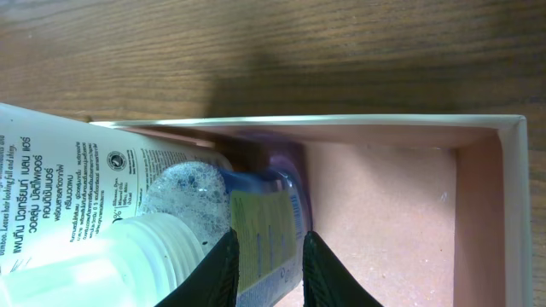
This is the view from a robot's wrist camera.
1. For alignment with the box @ (418, 176), would you move the gripper left or right?
Pretty sure it's right.
2. How far forward, along the gripper's axis, is the box @ (418, 176) from the tips of the jaws? Round it.
Close to 7 cm.
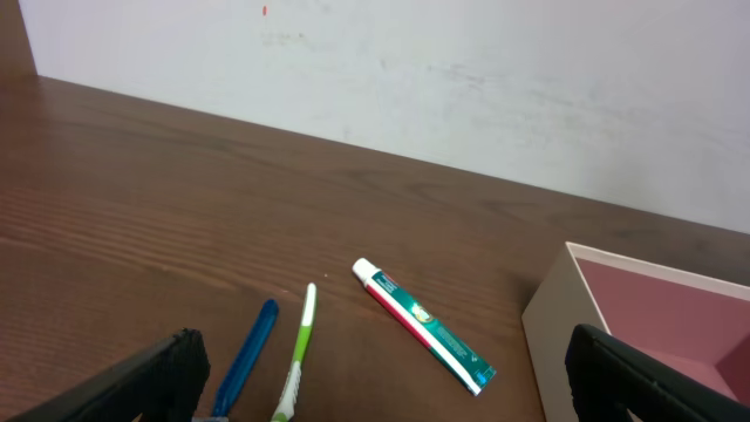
3. For alignment with the toothpaste tube @ (466, 365), would you move the gripper left or right?
Pretty sure it's right.
4. How far forward, along the gripper's axis, is the toothpaste tube @ (466, 365) from the tips of the jaws? Round it.
Close to 14 cm.
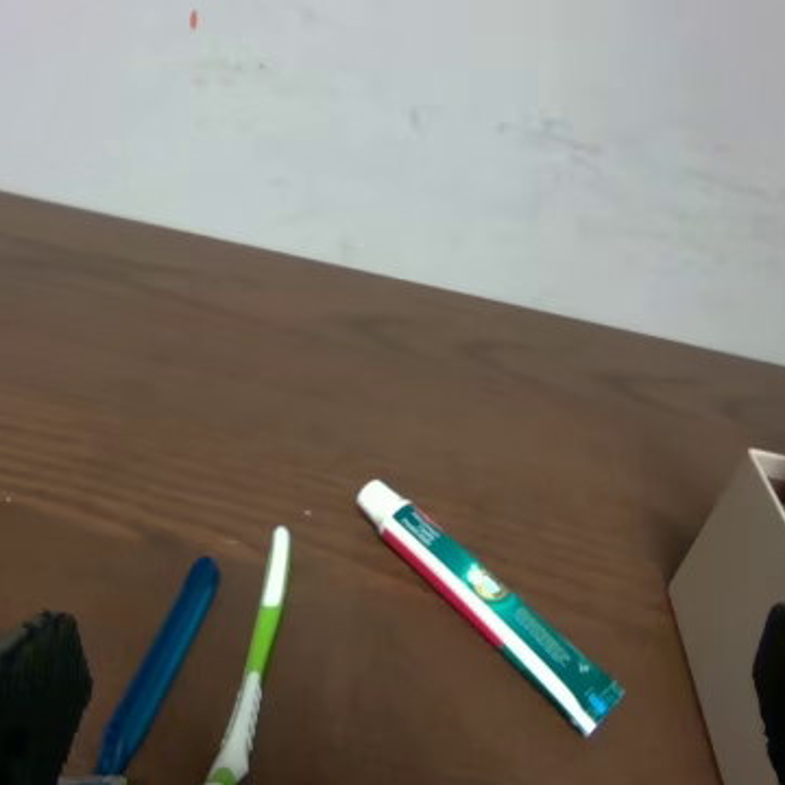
5. For alignment with the white cap @ (378, 500), would you move the gripper left or right?
Pretty sure it's left.
6. How far forward, along the gripper's axis, is the white cap @ (378, 500) from the tips of the jaws? Round it.
Close to 21 cm.
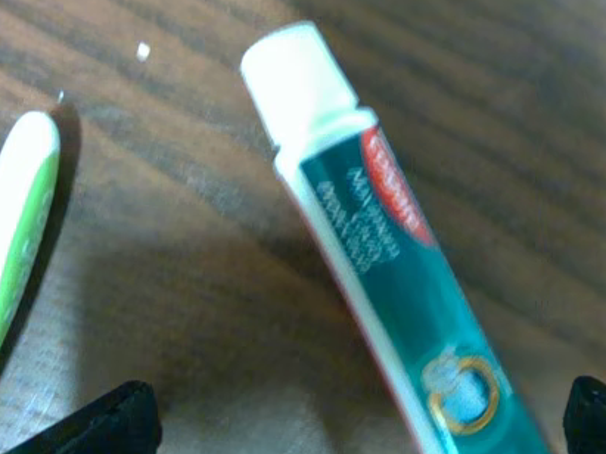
7. For alignment with the toothpaste tube @ (482, 447), would you move the gripper left or right?
Pretty sure it's right.
8. How far forward, along the gripper's axis, is the white cap @ (292, 74) from the tips of the jaws? Round it.
Close to 2 cm.
